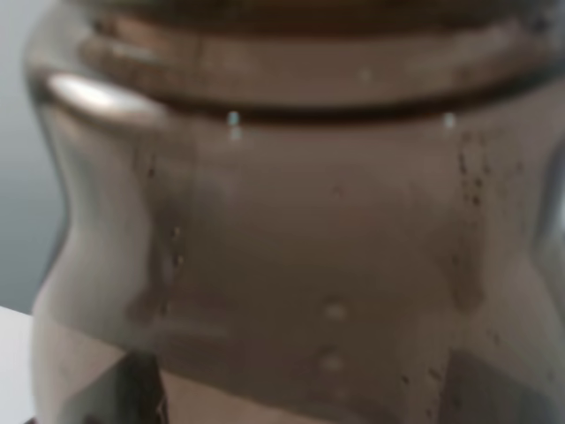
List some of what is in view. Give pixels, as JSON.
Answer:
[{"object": "bottle", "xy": [291, 248]}]

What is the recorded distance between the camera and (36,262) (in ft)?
1.650

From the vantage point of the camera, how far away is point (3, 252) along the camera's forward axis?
49.9 centimetres

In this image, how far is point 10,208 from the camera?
0.489 m
